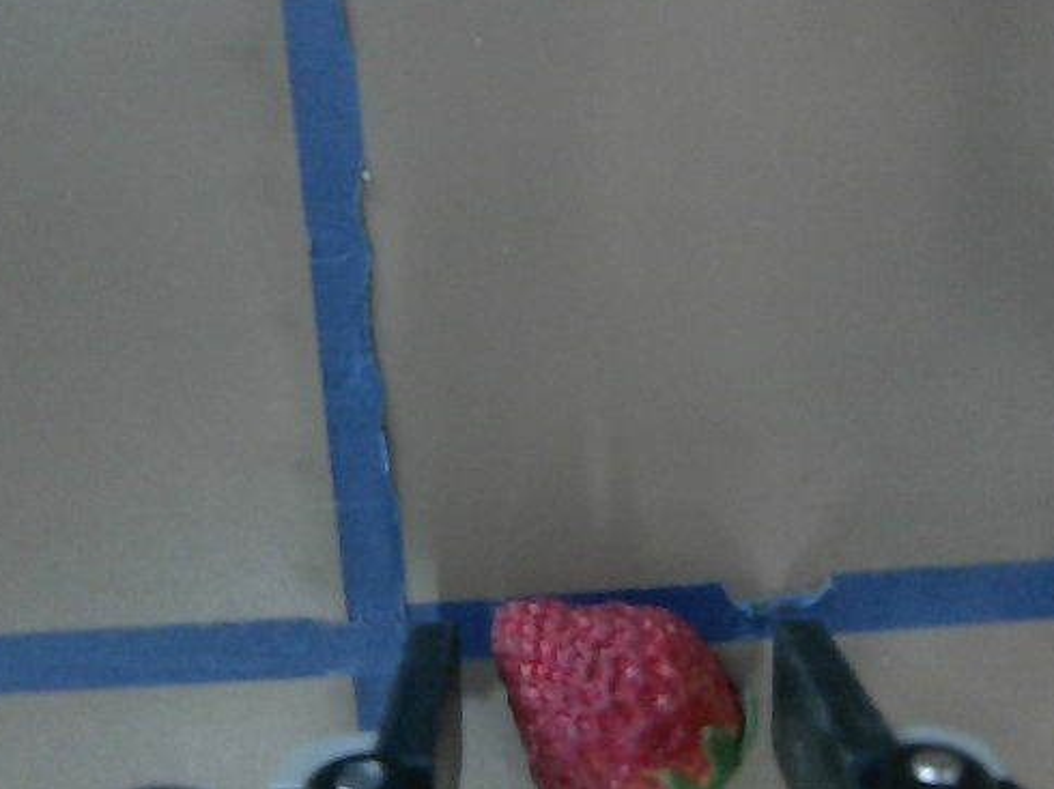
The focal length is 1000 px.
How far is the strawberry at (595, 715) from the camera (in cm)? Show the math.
Real size ≈ 3.1 cm
Opposite edges: (515, 715), (743, 715)
Apparent size = 743 − 515 = 228 px
Distance = focal length × real size ÷ apparent size = 1000 × 3.1 ÷ 228 = 13.6 cm
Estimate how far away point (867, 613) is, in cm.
15.5
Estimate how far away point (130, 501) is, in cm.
15.6
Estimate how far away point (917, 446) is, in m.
0.15
